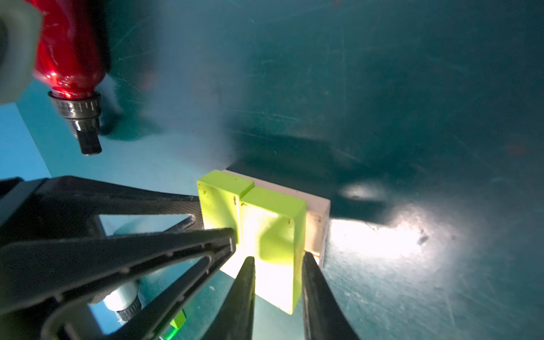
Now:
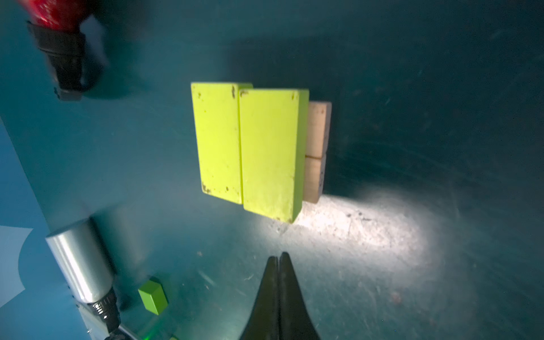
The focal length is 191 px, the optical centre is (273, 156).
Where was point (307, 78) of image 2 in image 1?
[307, 174]
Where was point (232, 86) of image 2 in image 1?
[233, 195]
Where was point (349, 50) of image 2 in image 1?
[348, 159]
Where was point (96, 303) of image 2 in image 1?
[124, 310]
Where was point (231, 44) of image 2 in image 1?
[234, 128]
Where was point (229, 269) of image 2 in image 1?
hidden
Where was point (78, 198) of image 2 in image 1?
[104, 217]
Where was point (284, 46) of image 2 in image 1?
[284, 141]
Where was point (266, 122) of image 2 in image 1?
[265, 234]
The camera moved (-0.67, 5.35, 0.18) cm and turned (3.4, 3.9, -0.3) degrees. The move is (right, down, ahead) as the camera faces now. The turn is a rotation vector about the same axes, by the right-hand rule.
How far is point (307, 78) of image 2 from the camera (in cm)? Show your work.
In image 1: (307, 174)
Lens distortion: small
With the camera's turn undone = (307, 174) rotated by (-3.4, -3.9, 0.3) degrees = (294, 185)
Parallax in y = 185 - 78 = 107 px
Pixels from centre = 185 - 156 = 29 px
Depth = (focal length × move down - pixels from centre × move ahead) / parallax = (191 × 5.35 - 29 × 0.18) / 107 = (1021.85 - 5.22) / 107 = 1016.63 / 107 = 9.5 cm
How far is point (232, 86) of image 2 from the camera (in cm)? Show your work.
In image 1: (233, 195)
Lens distortion: small
With the camera's turn undone = (233, 195) rotated by (-3.4, -3.9, 0.3) degrees = (218, 207)
Parallax in y = 207 - 86 = 121 px
Pixels from centre = 207 - 156 = 51 px
Depth = (focal length × move down - pixels from centre × move ahead) / parallax = (191 × 5.35 - 51 × 0.18) / 121 = (1021.85 - 9.18) / 121 = 1012.67 / 121 = 8.4 cm
